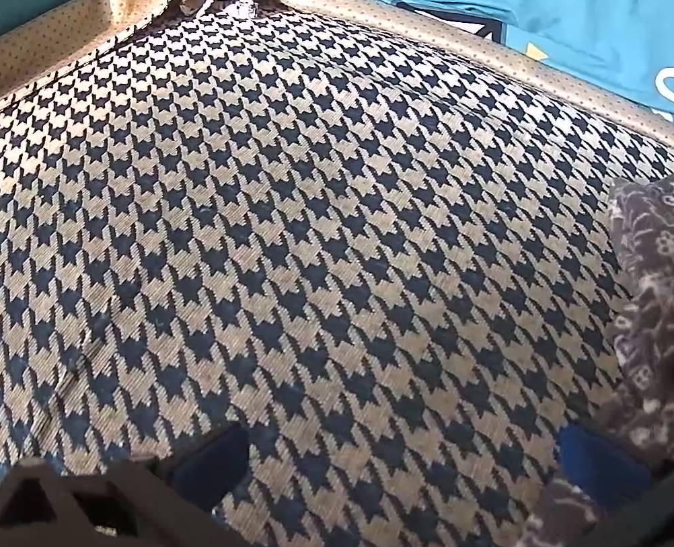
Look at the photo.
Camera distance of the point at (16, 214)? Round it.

10 inches

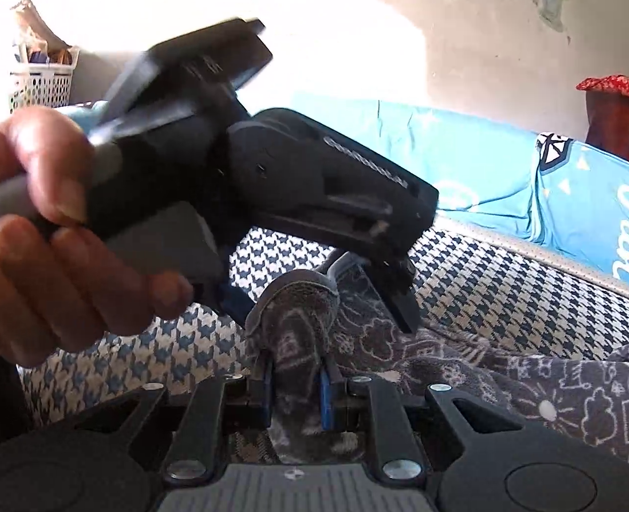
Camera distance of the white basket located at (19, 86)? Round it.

20 inches

